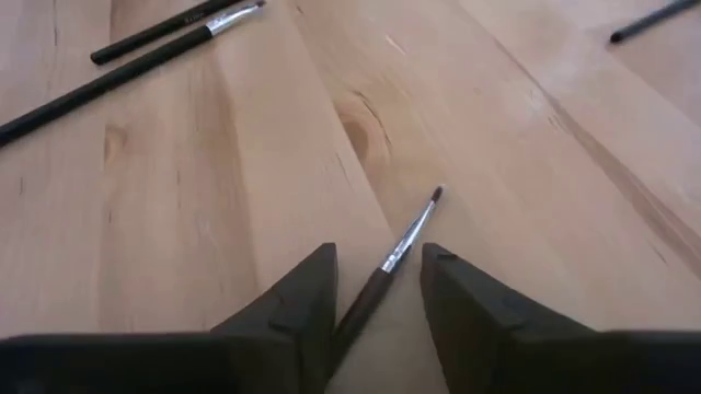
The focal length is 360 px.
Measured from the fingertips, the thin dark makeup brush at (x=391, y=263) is 6 mm away.
